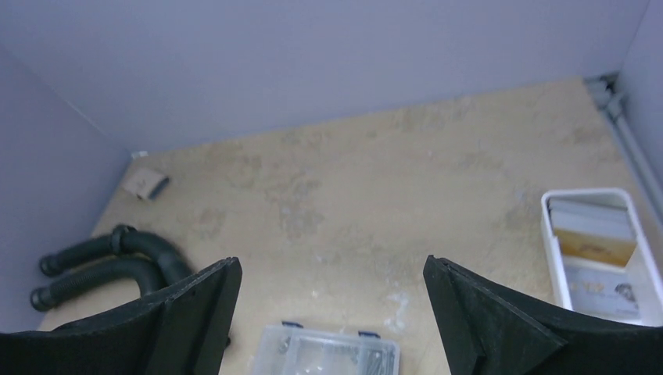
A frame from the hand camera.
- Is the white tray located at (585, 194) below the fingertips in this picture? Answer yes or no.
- No.
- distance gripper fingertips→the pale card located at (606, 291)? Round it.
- Estimated at 44 centimeters.
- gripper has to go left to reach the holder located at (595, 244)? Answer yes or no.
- no
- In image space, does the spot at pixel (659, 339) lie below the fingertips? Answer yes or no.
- Yes.
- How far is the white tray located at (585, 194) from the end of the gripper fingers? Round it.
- Estimated at 44 centimeters.
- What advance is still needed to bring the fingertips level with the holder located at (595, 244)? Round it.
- It's 18 centimeters.
